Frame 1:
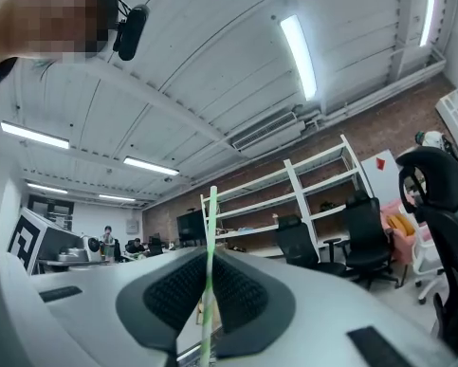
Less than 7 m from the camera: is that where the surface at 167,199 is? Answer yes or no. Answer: yes
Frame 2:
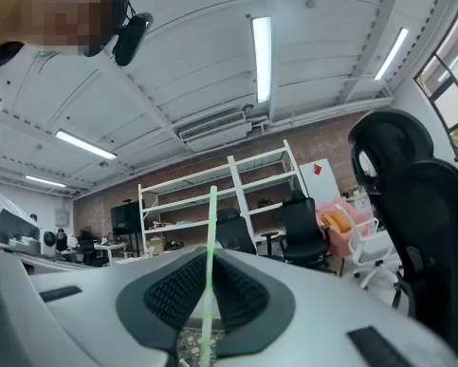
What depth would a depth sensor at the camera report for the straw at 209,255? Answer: 0.10 m
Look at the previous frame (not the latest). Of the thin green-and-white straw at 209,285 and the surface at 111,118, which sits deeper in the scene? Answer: the surface at 111,118
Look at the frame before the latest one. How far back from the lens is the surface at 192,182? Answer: 4.03 m
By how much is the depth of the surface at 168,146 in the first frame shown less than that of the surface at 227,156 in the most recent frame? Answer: 0.40 m
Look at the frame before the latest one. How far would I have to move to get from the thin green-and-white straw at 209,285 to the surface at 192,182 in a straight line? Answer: 4.07 m
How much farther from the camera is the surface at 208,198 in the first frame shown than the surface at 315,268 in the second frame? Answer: 1.59 m
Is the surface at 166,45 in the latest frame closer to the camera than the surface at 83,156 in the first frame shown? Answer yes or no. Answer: yes
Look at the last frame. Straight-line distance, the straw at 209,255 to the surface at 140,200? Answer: 2.88 m
